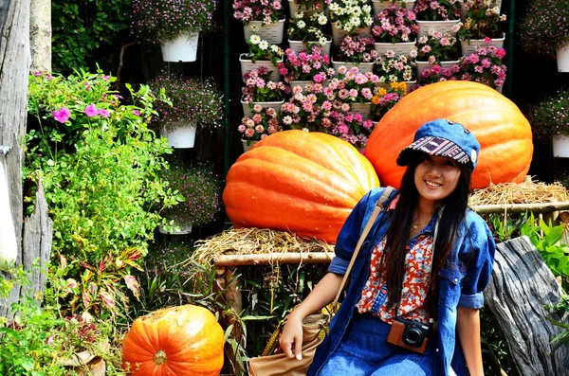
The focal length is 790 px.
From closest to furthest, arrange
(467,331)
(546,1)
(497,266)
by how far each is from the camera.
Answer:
(467,331) → (497,266) → (546,1)

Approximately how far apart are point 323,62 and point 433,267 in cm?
258

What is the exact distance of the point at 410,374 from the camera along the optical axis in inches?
103

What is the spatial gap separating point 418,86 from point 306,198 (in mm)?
1608

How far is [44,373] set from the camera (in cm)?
267

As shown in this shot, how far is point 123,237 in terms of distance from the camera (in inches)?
139

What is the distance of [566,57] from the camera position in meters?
4.80

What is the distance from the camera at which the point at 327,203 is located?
3.74 meters

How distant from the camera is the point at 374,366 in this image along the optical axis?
272 cm

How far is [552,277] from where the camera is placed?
3.24 meters

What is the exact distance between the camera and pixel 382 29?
5.02 meters

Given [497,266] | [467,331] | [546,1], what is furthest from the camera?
[546,1]

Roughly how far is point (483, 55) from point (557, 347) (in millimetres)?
2288

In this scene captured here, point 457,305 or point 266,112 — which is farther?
point 266,112

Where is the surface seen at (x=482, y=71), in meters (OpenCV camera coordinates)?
(1.22, -0.72, 4.88)

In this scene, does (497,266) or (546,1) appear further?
(546,1)

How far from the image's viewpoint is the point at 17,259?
122 inches

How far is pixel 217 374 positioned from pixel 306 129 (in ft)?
6.44

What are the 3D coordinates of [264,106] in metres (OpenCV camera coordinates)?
(-0.13, -0.52, 5.07)

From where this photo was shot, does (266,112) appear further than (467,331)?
Yes

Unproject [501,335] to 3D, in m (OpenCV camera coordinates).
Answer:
(0.94, 0.64, 3.42)

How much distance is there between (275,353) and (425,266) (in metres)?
0.87

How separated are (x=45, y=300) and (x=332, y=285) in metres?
1.21
